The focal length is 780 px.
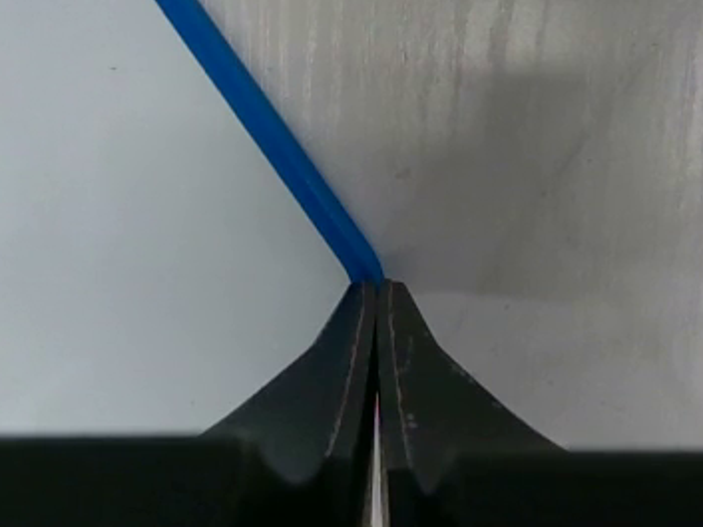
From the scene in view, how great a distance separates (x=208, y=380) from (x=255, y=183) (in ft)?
0.154

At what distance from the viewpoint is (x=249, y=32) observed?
0.150 metres

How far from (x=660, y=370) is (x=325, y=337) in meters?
0.069

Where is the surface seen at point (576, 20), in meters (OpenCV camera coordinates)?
(0.039, -0.042, 0.132)

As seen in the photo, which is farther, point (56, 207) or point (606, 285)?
point (56, 207)

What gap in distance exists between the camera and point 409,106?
14.5cm

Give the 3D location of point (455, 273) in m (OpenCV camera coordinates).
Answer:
(0.020, 0.002, 0.152)

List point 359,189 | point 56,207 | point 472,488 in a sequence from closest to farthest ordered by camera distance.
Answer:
point 472,488 → point 359,189 → point 56,207

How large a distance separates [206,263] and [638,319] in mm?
88

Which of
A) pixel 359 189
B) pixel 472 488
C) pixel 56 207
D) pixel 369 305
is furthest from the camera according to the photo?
pixel 56 207

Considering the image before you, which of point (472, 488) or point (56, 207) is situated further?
point (56, 207)

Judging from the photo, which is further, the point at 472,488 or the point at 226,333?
the point at 226,333

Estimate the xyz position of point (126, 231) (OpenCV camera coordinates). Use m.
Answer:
(-0.049, -0.007, 0.170)

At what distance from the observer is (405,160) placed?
0.148 meters

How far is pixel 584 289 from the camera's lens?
0.145m

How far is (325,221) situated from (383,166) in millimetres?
16

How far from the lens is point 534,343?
151mm

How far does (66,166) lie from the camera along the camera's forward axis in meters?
0.170

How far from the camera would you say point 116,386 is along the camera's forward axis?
18.3 cm

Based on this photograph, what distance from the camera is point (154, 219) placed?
167 mm

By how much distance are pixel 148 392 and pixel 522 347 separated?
0.086 meters

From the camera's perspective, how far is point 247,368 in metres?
0.171

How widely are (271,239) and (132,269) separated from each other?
0.113 ft
